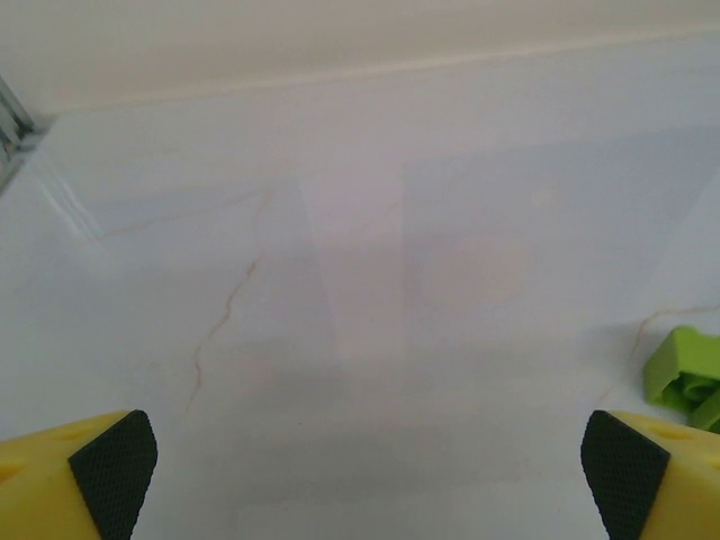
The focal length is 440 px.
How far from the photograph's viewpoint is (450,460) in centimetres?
18.0

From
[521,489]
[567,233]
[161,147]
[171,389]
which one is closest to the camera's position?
[521,489]

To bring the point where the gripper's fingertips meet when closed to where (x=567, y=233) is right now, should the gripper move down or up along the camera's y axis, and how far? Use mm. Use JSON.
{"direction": "up", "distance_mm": 56}

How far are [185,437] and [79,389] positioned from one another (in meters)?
0.07

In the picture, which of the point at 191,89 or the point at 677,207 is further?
the point at 191,89

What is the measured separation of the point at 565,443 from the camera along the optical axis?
179 millimetres

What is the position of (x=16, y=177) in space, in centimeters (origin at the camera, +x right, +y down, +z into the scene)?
(-28.1, -7.5, 35.7)

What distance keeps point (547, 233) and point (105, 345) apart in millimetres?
255

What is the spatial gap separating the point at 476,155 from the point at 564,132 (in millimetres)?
71

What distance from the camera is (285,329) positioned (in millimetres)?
231

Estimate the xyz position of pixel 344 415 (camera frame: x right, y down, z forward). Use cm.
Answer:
(-0.7, 6.5, 19.7)

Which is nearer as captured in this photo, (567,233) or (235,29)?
(567,233)

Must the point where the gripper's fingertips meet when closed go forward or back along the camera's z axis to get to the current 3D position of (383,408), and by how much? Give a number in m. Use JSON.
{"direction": "forward", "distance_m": 0.103}

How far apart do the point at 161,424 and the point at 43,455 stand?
14.4cm

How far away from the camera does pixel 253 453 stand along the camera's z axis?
189 millimetres

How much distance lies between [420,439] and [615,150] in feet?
0.81

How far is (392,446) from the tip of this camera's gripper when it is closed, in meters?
0.10

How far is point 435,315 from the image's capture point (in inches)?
8.96

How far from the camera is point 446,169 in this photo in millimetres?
308

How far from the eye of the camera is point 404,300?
236 mm

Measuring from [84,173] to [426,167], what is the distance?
0.886 feet

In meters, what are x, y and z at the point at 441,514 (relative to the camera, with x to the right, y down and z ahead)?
(0.031, 0.093, 0.167)

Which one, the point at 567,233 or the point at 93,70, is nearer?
the point at 567,233

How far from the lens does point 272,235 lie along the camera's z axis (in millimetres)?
280

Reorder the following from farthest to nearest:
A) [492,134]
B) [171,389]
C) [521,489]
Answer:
[492,134]
[171,389]
[521,489]

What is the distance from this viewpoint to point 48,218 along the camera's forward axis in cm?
31.5

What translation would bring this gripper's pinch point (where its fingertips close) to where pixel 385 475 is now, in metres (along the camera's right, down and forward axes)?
(0.008, 0.048, 0.085)
